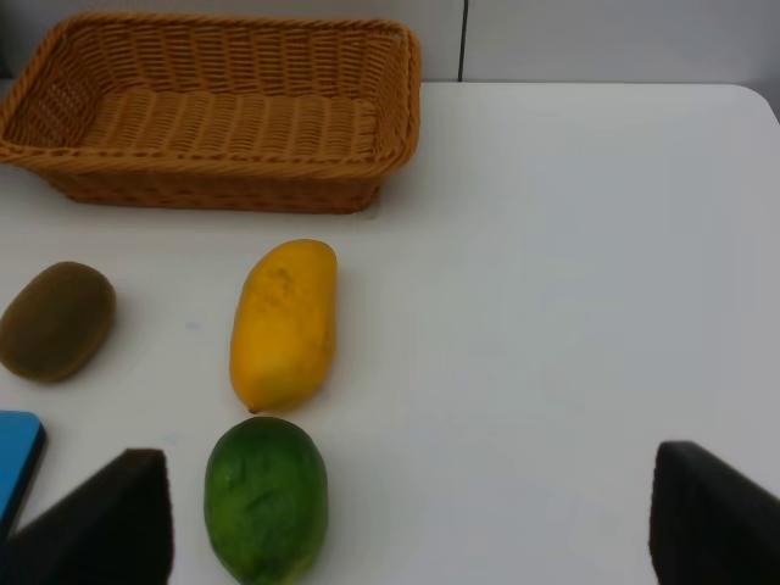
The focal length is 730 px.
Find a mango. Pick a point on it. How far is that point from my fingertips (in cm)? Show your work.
Where the fingertips would meet: pixel (415, 485), depth: about 12.0 cm
Mango: pixel (284, 323), depth: about 40.5 cm
Ahead = object depth - fingertip depth = 40.5 - 12.0 = 28.5 cm
Right of the fingertips: about -6.1 cm
Down from the fingertips: about -1.6 cm
Total distance = sqrt(ahead^2 + right^2 + down^2) = sqrt(28.5^2 + (-6.1)^2 + (-1.6)^2) = 29.2 cm
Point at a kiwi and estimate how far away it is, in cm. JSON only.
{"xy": [57, 321], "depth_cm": 42.8}
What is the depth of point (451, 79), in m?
0.628
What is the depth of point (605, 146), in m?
0.579
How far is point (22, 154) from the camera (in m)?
0.471
